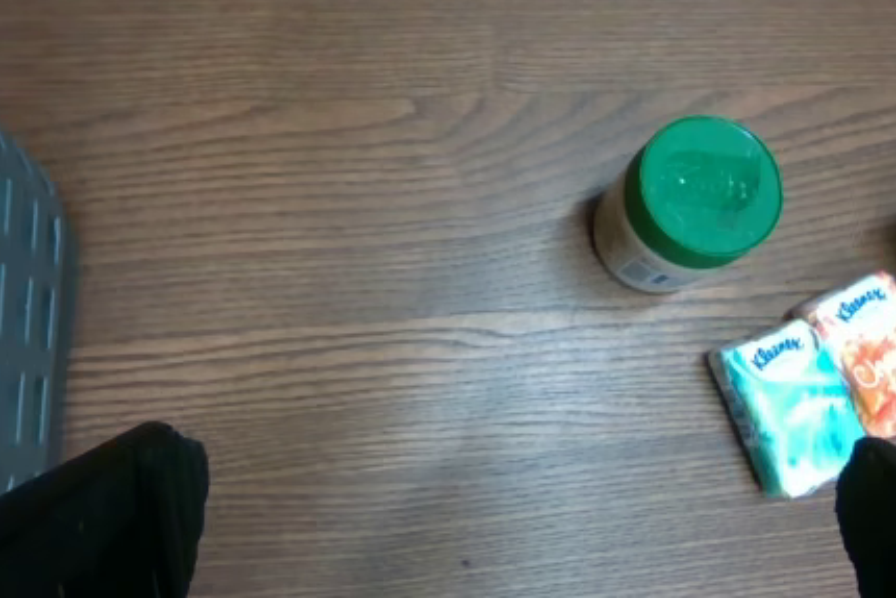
To center the gripper on the teal packet at <788, 396>, go left or right?
A) left
B) right
Answer: B
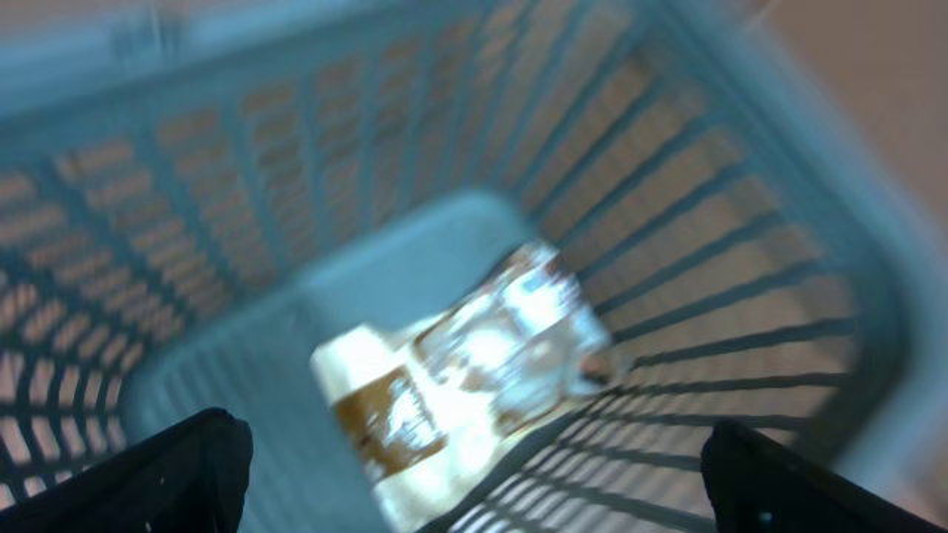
To center the gripper on the basket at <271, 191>, go left or right?
A) right
B) left
Answer: B
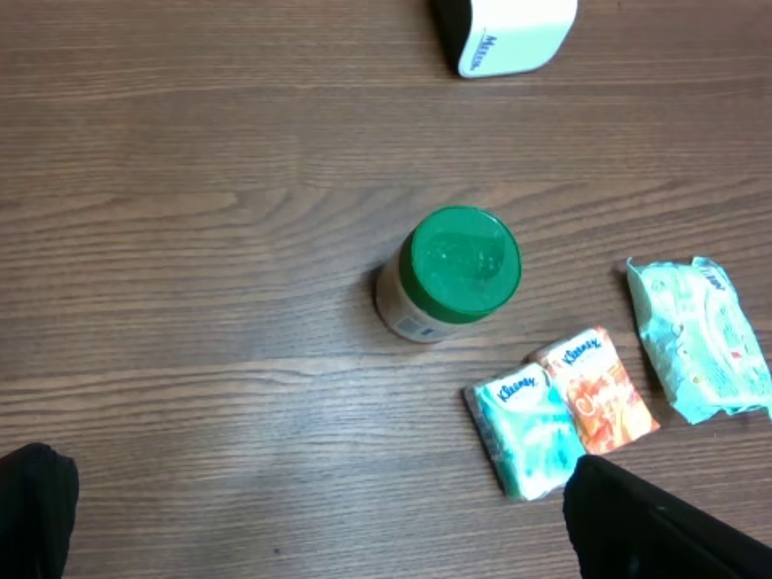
To center the gripper on the teal packet at <518, 409>, go left or right?
A) right
B) left
Answer: A
